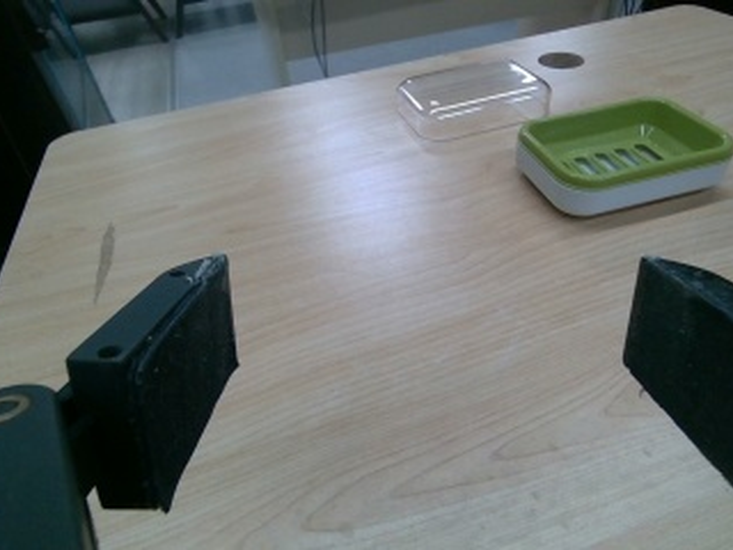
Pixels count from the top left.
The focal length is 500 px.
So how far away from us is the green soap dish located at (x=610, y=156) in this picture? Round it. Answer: It's 38 cm away.
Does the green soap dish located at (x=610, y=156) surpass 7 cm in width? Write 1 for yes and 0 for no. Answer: 1
